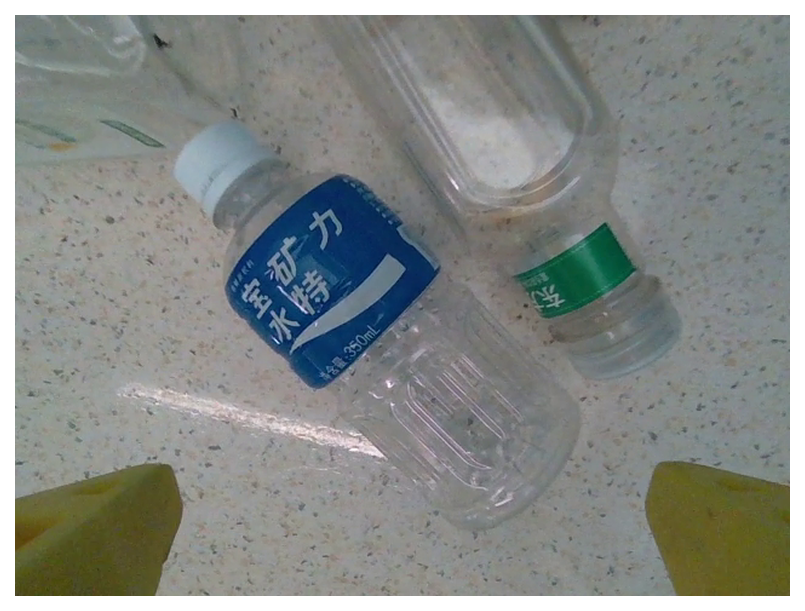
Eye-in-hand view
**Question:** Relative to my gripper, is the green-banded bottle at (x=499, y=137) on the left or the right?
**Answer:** right

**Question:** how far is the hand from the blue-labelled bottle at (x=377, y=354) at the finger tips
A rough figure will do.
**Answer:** 57 mm

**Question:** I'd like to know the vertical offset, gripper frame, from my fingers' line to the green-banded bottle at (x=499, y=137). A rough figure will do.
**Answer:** 56 mm up

